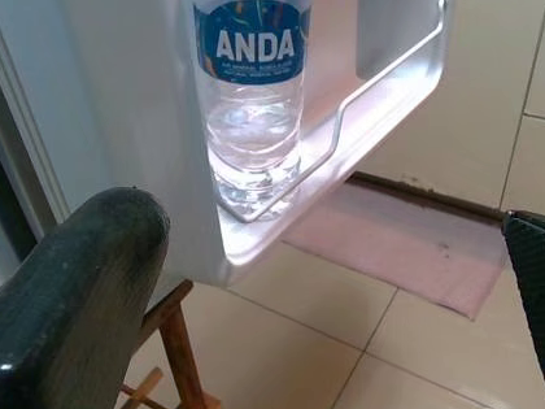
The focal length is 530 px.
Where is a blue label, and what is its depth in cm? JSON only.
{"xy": [249, 40], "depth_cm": 26.1}
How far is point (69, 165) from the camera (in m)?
0.249
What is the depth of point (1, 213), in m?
0.287
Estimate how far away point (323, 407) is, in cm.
89.9
